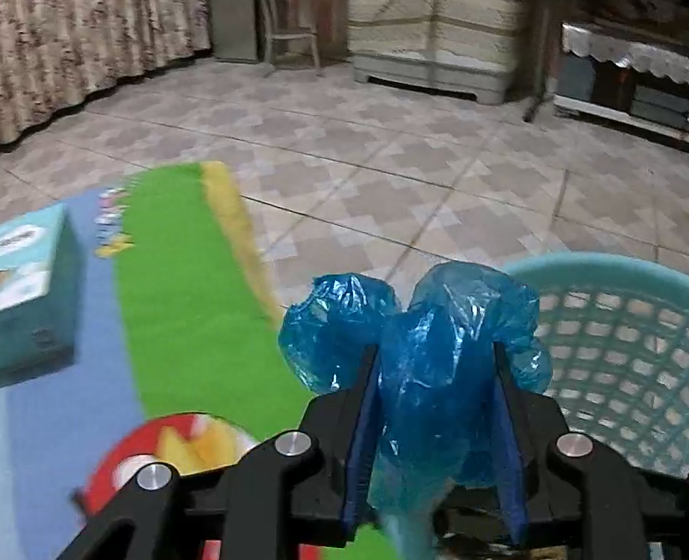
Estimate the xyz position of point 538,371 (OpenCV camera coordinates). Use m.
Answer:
(0.052, 0.026, 0.116)

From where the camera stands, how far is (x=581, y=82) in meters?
1.581

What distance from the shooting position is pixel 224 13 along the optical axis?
93.11 inches

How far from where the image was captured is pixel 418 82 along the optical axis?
1882 mm

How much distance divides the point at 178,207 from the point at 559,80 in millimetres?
1790

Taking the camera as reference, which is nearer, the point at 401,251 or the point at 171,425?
the point at 171,425

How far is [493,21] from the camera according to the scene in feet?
5.082

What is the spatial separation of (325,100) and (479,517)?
6.075 ft

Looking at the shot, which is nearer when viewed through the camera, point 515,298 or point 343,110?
point 515,298

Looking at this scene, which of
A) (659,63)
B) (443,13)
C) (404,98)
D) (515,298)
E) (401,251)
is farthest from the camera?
(404,98)

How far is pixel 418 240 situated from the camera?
1.106 m

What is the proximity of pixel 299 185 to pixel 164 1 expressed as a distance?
1.864m

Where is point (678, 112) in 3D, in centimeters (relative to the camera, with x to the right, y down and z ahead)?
(131.2, -66.5, 139.4)

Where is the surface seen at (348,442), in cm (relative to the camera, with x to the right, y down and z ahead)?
(0.0, 2.9, 7.9)

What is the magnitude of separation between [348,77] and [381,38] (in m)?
0.330

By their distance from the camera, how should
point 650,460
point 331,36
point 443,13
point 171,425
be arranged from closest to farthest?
point 171,425 → point 650,460 → point 443,13 → point 331,36

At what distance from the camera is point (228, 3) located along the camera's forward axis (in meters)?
2.308

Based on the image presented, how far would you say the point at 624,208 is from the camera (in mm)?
1165

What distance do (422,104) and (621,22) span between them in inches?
39.51

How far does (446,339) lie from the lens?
0.106 metres

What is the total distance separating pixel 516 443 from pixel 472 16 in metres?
1.900

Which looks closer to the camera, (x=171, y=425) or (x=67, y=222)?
(x=171, y=425)

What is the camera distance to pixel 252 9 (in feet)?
7.405
